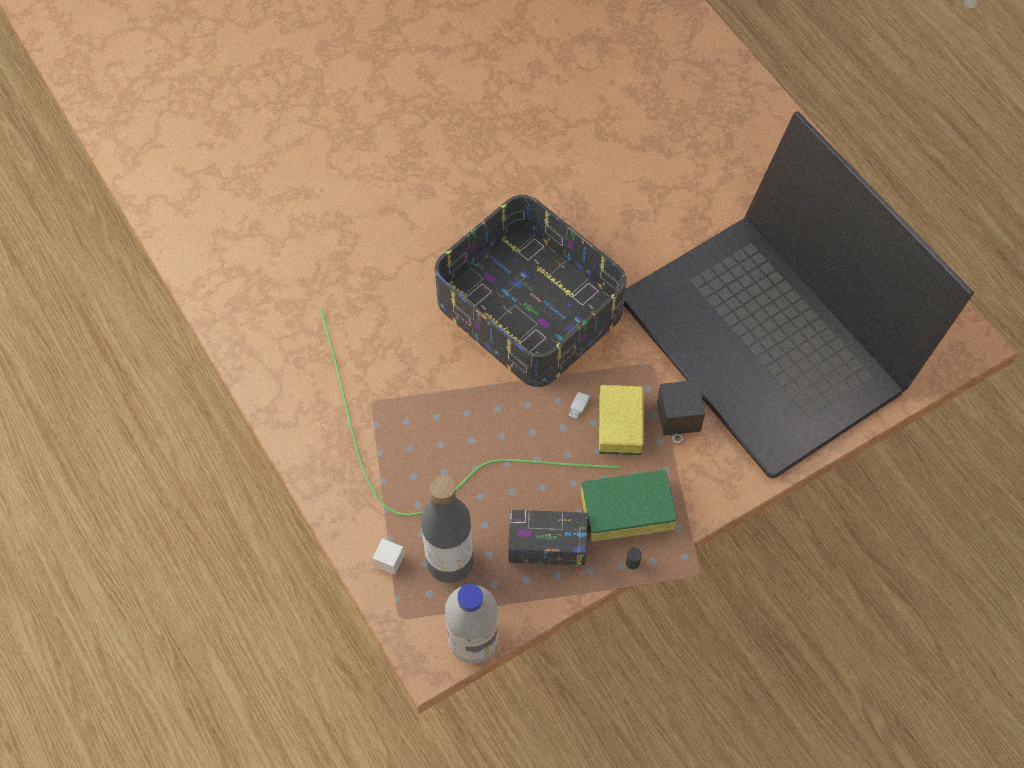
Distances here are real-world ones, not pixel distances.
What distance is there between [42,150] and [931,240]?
1800 millimetres

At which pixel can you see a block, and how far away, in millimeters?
[388,556], 1933 millimeters

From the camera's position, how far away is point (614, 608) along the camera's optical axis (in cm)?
265.0

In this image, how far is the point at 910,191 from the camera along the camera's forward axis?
10.057ft

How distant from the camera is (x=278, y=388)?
6.829 ft

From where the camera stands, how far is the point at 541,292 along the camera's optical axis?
2149 mm

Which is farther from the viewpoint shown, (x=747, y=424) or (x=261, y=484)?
(x=261, y=484)

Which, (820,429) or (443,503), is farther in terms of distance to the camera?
(820,429)

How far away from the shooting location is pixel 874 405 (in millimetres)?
2054

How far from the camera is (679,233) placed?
2200 millimetres

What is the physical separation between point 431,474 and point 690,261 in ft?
1.594

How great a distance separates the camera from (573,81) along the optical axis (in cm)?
233.2

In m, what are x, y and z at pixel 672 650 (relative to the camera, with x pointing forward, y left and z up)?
(2.614, -0.275, -0.456)

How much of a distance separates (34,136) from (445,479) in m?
1.755

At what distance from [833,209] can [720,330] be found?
0.735 feet

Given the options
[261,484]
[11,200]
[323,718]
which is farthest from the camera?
[11,200]

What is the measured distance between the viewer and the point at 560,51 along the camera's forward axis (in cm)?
236.0

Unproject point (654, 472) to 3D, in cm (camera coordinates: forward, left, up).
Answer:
(198.3, -18.5, -11.5)
